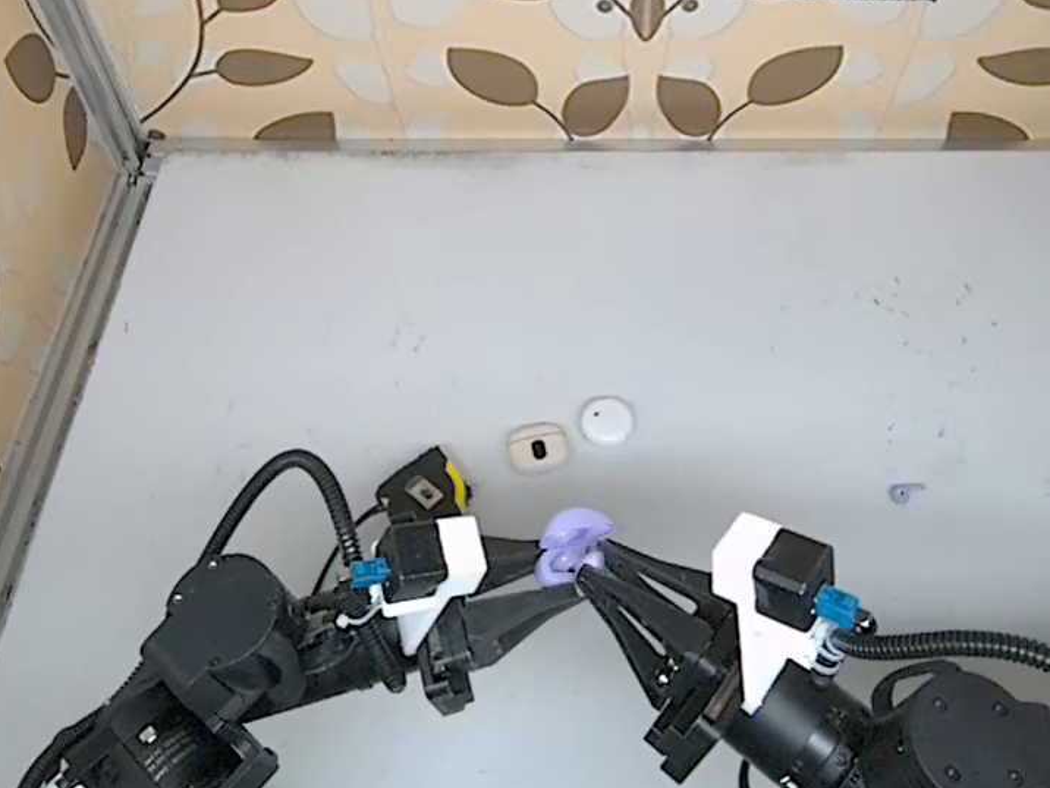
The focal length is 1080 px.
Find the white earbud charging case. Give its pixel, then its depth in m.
(607, 420), 0.984 m
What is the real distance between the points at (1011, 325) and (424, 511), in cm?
59.8
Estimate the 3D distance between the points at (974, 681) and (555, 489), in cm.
53.4
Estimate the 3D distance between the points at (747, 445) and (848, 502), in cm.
10.1
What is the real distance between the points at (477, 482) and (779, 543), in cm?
51.1
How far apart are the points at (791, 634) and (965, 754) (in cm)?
8.2
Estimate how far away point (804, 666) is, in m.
0.502
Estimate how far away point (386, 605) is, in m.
0.529
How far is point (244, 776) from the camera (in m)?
0.554
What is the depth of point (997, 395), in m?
1.037
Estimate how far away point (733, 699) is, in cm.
50.5
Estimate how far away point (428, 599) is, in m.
0.534
